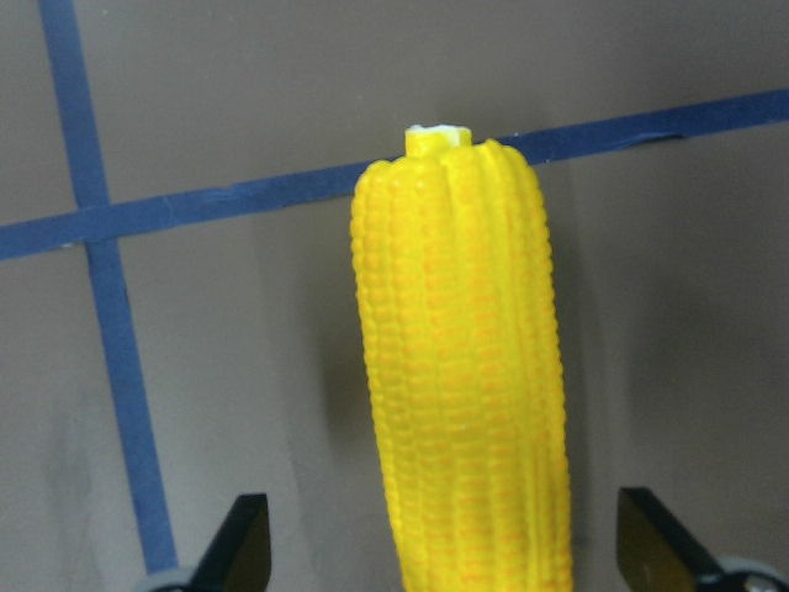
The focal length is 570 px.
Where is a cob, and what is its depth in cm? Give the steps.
Position in the image: (450, 247)
Edge pixels: (368, 371), (559, 353)
Apparent size = sqrt((559 - 368)**2 + (371 - 353)**2) = 192 px
Actual size ~ 4.8 cm
Depth = focal length * actual size / apparent size = 570 * 4.8 / 192 = 14.2 cm
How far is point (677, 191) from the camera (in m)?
0.176
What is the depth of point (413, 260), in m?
0.134
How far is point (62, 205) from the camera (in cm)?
16.9
